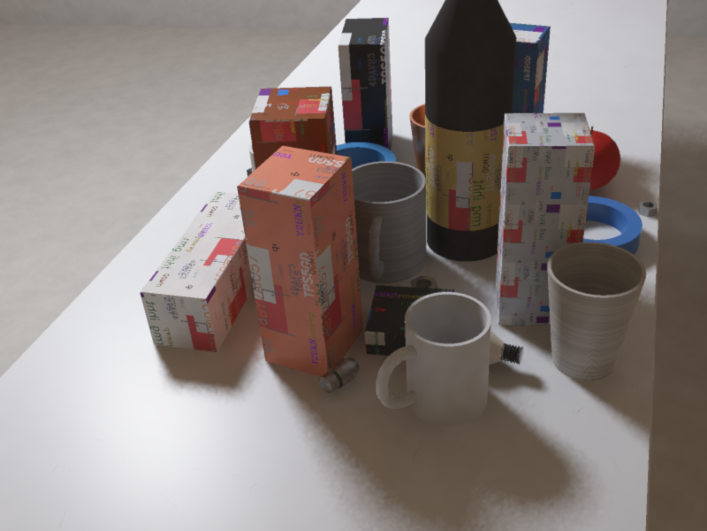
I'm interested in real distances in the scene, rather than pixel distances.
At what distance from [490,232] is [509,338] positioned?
13.9cm

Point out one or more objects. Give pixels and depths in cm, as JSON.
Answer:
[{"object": "box", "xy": [539, 207], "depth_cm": 71.1}, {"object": "mug", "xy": [442, 368], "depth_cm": 65.1}, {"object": "nut", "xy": [648, 208], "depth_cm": 92.8}]

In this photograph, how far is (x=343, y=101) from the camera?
3.346ft

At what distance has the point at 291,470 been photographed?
2.163 feet

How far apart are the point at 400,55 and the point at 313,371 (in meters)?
0.796

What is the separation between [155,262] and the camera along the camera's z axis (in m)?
0.917

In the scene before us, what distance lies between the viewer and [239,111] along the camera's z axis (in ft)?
9.056

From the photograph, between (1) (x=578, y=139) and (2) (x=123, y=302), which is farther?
(2) (x=123, y=302)

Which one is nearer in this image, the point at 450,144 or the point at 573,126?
the point at 573,126

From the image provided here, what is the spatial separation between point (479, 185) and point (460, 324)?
0.602 ft

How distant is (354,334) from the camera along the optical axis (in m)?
0.780

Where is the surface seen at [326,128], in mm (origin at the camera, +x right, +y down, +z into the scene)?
(-24, -124, 736)

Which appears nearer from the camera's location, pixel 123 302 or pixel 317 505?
pixel 317 505

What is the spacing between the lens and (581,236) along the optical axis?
724 millimetres

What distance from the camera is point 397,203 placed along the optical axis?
804 mm

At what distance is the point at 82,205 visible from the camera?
229.7 centimetres

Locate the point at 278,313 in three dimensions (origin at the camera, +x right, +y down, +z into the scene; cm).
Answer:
(-6.7, 4.3, 72.3)

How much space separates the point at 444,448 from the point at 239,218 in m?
0.339
